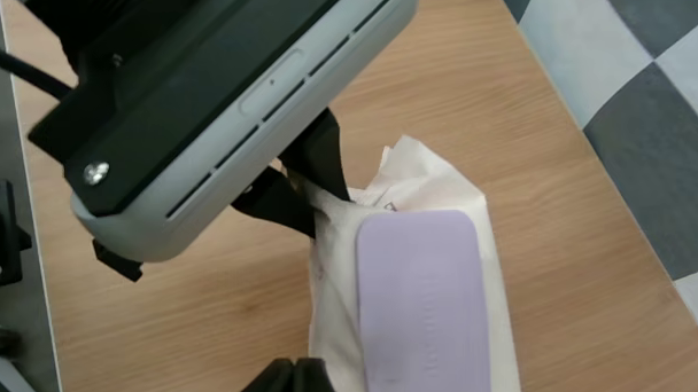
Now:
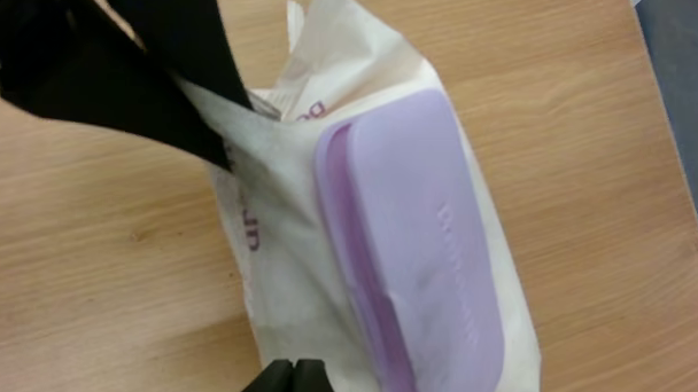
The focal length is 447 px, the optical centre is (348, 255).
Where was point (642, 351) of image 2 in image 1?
[649, 386]
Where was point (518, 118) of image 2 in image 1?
[509, 211]
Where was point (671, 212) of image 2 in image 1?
[645, 271]
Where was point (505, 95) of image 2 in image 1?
[497, 196]
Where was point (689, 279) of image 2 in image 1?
[674, 323]
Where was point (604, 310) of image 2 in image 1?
[608, 353]
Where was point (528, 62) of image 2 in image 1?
[510, 172]
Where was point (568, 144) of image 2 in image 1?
[552, 227]
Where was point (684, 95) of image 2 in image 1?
[632, 185]
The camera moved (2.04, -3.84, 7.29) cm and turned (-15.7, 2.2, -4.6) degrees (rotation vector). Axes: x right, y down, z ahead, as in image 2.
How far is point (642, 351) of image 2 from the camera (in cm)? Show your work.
Match in image 1: (649, 386)
Lens distortion: small
Without the rotation = (649, 386) rotated by (15.7, -2.2, 4.6) degrees = (606, 280)
Shift in y = 280 - 351 = -71 px
Pixels from centre = 280 - 255 = 25 px
Depth = (focal length * move down - pixels from centre * move ahead) / shift = (447 * (-3.84) - 25 * 7.29) / (-71) = (-1716.48 - 182.25) / (-71) = -1898.73 / (-71) = 26.7 cm
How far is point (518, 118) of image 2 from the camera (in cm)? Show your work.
Match in image 1: (509, 211)
Lens distortion: small
Without the rotation = (509, 211) rotated by (15.7, -2.2, 4.6) degrees = (508, 96)
Shift in y = 96 - 118 = -22 px
Pixels from centre = 96 - 255 = -159 px
Depth = (focal length * move down - pixels from centre * move ahead) / shift = (447 * (-3.84) - (-159) * 7.29) / (-22) = (-1716.48 - (-1159.11)) / (-22) = -557.37 / (-22) = 25.3 cm
